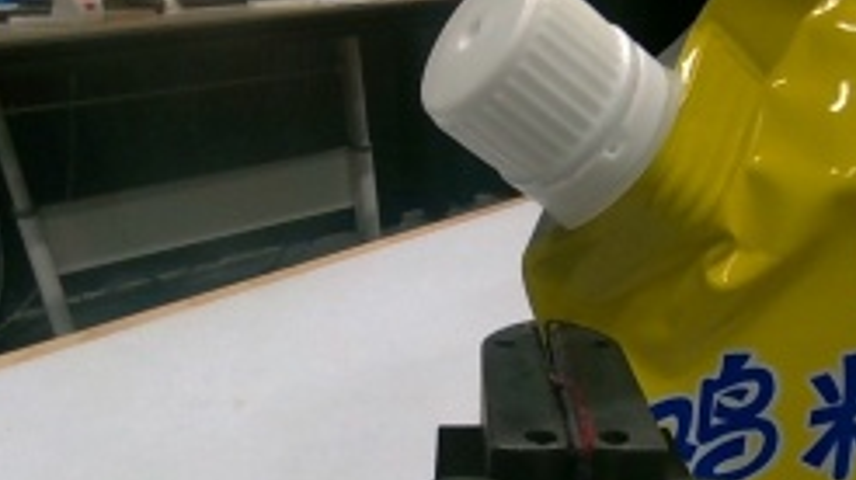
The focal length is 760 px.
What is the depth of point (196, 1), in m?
1.27
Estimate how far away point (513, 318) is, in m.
0.45
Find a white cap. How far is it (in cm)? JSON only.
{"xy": [548, 92], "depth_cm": 9.3}
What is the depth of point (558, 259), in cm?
11.1
